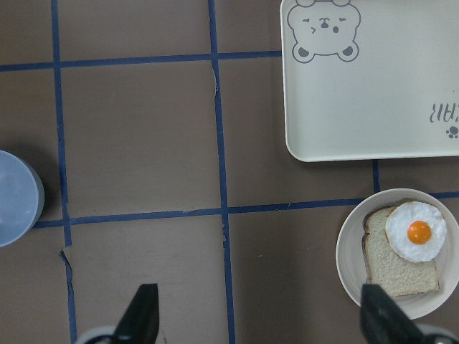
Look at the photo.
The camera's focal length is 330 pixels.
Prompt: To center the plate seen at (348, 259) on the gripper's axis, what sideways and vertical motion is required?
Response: 16.6 cm right; 11.4 cm down.

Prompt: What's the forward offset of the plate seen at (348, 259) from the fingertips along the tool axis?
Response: 34.2 cm.

